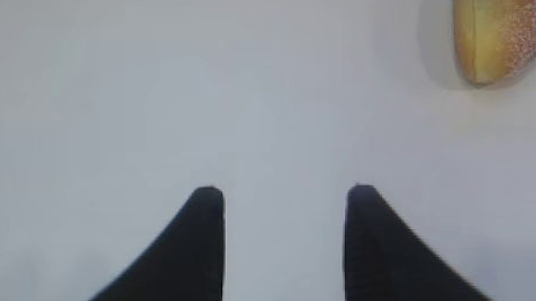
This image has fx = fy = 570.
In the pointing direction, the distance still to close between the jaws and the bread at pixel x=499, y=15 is 26.1 cm.
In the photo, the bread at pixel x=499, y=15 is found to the right of the gripper.
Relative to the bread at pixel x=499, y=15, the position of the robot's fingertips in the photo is lower.
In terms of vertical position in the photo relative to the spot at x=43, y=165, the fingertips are further down.
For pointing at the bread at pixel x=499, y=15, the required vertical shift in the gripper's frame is down.
